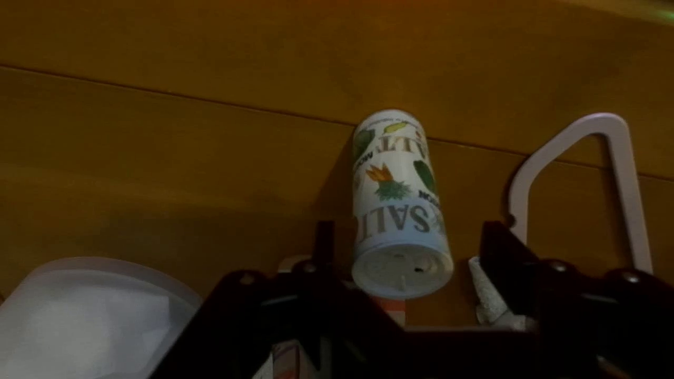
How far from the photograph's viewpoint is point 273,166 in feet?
0.778

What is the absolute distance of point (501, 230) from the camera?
0.150 m

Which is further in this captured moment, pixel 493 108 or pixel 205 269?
pixel 205 269

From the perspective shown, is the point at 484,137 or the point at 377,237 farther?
the point at 484,137

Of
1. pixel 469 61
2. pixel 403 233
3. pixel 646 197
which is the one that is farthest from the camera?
pixel 646 197

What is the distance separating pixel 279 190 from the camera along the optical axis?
250mm

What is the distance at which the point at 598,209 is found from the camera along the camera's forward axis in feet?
0.837

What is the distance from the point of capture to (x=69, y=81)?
0.200 metres

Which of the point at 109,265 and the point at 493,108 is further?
the point at 109,265

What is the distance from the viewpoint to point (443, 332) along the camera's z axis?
9.6 cm

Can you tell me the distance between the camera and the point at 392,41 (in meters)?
0.187

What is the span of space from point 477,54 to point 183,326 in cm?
28.0

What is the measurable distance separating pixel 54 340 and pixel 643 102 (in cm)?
37.4

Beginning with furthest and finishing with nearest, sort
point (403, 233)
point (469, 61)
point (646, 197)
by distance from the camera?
1. point (646, 197)
2. point (469, 61)
3. point (403, 233)

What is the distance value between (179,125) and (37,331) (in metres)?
0.169

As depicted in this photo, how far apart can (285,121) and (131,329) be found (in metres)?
0.186

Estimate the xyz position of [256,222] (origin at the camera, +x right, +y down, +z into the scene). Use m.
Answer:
(-0.058, 0.022, 0.270)

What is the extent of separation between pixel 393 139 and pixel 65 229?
0.244 meters

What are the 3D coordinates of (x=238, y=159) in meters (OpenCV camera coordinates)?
(-0.060, -0.020, 0.233)

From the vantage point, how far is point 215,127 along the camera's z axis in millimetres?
218

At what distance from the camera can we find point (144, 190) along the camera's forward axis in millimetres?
250

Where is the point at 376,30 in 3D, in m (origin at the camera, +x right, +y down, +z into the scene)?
(0.018, -0.077, 0.183)

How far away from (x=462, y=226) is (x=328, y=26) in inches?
6.37
